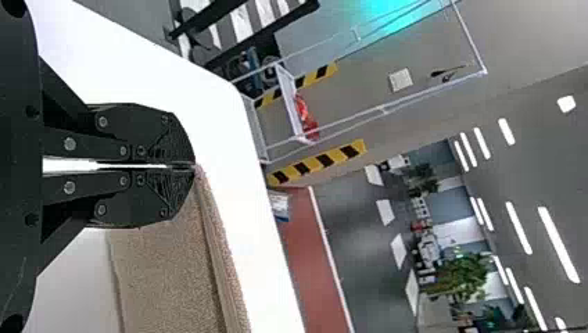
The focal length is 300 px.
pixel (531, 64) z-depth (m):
1.68
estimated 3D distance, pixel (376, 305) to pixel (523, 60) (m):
3.35
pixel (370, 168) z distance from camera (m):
7.40
